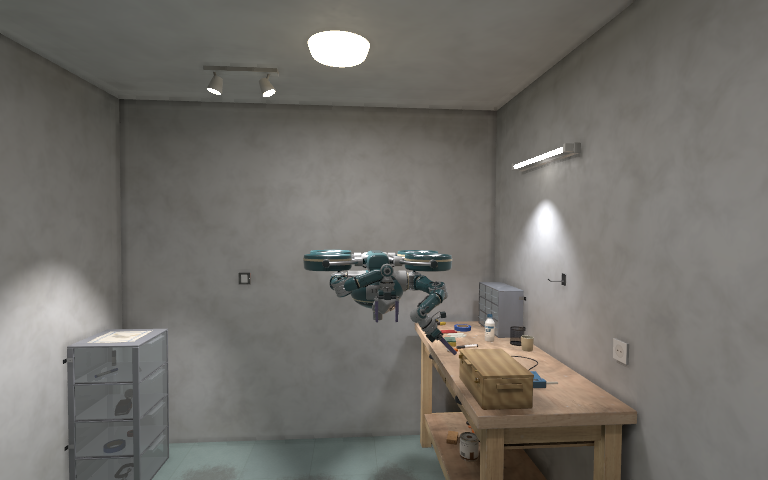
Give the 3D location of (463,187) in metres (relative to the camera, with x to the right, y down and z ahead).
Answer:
(0.596, -0.393, 3.082)

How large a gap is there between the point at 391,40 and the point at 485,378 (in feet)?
5.092

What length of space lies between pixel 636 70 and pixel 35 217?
2856 millimetres

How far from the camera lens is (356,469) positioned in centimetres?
266.5

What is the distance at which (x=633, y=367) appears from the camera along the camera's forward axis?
1.587 metres

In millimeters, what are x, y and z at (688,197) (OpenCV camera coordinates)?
(986, -138, 1332)

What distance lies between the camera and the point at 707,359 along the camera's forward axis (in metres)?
1.259

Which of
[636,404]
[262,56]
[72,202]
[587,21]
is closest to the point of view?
[636,404]

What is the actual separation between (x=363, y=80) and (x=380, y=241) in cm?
113.1

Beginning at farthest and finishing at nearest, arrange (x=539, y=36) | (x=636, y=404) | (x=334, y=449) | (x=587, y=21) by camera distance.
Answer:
(x=334, y=449)
(x=539, y=36)
(x=587, y=21)
(x=636, y=404)

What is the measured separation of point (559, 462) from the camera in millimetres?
2143

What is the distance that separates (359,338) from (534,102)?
198.4cm

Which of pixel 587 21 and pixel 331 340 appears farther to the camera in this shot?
pixel 331 340

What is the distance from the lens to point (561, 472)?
6.963 feet

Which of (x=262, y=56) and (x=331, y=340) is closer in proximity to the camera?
(x=262, y=56)

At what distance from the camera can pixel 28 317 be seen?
6.776 ft

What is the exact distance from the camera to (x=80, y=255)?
2461 millimetres

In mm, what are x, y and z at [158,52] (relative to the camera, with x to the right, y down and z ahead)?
(-1146, -953, 2090)

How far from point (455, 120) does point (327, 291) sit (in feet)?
5.194

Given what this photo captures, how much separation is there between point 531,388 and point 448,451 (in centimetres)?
111.9

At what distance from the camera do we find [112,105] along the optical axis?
278.5 cm

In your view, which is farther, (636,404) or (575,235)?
(575,235)

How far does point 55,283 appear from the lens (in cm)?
225.3
